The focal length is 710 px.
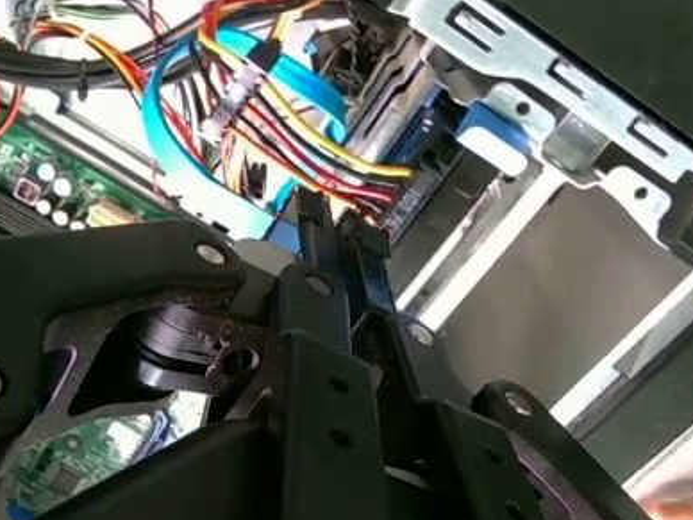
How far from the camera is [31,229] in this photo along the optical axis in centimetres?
32.7

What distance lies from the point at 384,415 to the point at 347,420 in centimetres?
2.9

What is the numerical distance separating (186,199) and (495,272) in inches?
5.86

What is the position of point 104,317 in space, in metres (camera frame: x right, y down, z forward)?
(-0.033, 0.008, 0.093)

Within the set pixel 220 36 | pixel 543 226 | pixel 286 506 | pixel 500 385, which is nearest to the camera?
pixel 286 506

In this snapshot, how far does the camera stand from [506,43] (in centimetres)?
15.1

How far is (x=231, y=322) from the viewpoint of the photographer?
11.2cm

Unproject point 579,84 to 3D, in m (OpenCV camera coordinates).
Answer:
(0.049, -0.037, 0.154)

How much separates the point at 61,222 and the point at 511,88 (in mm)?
231

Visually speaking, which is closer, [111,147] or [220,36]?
[220,36]

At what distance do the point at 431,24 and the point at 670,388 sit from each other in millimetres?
105

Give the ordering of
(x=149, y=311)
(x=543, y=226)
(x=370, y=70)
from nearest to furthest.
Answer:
(x=149, y=311)
(x=370, y=70)
(x=543, y=226)

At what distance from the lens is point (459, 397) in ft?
0.394

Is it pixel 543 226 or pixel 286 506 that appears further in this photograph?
pixel 543 226

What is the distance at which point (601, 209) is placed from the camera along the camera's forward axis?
26.5 cm

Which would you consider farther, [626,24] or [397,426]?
[626,24]

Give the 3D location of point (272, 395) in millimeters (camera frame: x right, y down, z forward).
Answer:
(-10, 18, 93)

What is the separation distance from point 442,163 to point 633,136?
43mm

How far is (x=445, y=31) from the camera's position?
151mm

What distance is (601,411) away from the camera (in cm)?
18.4

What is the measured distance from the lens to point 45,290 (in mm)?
84

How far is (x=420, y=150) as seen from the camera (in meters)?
0.177

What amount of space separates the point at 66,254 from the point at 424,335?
0.217 feet
